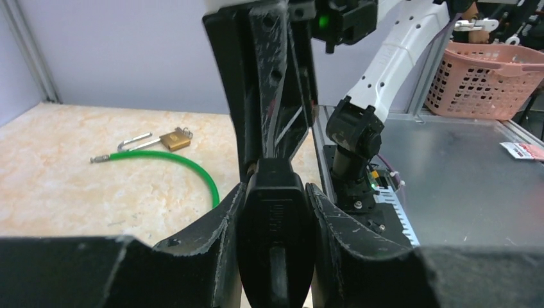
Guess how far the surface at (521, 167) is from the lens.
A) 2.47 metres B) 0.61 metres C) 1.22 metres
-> B) 0.61 metres
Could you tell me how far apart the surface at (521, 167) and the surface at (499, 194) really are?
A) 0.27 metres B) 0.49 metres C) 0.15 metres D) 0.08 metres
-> C) 0.15 metres
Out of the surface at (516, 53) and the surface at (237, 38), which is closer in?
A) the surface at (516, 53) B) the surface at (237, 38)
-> B) the surface at (237, 38)
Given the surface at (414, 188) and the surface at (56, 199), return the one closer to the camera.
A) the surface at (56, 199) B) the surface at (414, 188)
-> A) the surface at (56, 199)
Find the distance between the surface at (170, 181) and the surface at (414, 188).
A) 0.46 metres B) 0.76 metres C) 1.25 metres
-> A) 0.46 metres
